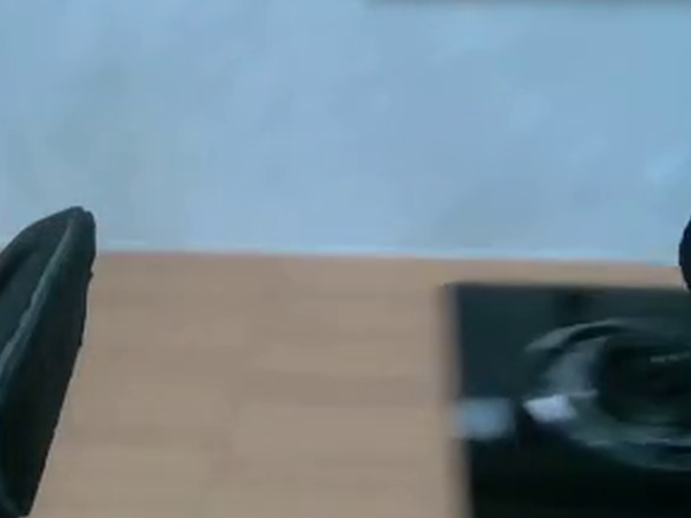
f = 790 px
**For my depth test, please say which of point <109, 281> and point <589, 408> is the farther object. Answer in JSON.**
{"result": "point <109, 281>"}

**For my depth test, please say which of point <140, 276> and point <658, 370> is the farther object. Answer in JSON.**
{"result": "point <140, 276>"}

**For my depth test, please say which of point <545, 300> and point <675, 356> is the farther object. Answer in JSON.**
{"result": "point <545, 300>"}

